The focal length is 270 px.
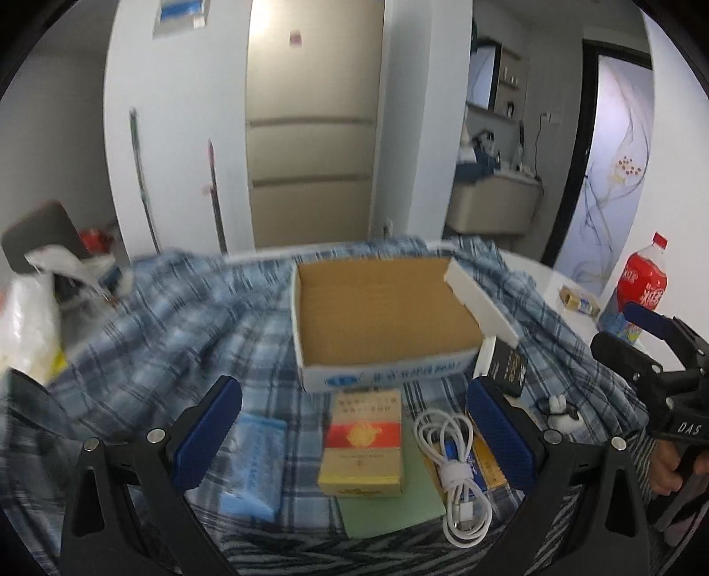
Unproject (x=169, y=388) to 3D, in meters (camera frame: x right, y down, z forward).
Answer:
(-0.177, 0.086, 0.207)

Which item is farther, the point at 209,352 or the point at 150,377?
the point at 209,352

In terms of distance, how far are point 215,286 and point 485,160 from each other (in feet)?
4.766

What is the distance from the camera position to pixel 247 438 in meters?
0.176

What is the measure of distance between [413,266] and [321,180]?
80.9 cm

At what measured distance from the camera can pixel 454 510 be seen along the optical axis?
0.143 m

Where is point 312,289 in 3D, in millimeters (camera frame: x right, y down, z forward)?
(-59, -13, 376)

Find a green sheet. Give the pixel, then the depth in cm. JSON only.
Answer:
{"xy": [390, 510], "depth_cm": 14.8}

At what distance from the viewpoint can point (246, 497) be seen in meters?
0.138

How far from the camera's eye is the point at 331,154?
0.983m

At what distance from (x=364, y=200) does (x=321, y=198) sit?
193mm

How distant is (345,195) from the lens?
111.1 centimetres

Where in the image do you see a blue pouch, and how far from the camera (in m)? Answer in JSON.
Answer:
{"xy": [253, 461], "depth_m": 0.159}

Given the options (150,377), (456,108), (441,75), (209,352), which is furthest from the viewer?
(456,108)

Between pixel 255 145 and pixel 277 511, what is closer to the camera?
pixel 277 511

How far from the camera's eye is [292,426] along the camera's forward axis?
217 millimetres

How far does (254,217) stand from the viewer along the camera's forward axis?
3.436 feet

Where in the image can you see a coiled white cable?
[457, 470]

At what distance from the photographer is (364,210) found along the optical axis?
1.176 m

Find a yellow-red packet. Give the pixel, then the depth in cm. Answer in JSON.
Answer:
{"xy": [364, 443], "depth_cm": 17.6}

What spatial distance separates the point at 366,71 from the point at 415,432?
45.82 inches
